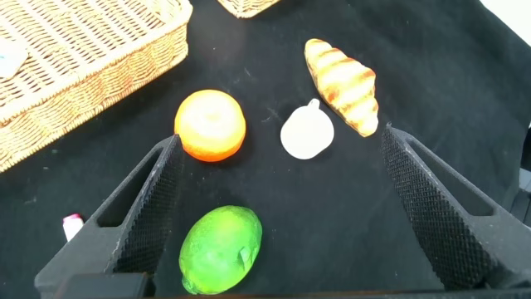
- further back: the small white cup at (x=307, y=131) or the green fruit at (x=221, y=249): small white cup
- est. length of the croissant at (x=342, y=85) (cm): 14
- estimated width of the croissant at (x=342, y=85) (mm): 67
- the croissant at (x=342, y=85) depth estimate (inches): 13
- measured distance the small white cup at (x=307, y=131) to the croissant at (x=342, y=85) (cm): 9
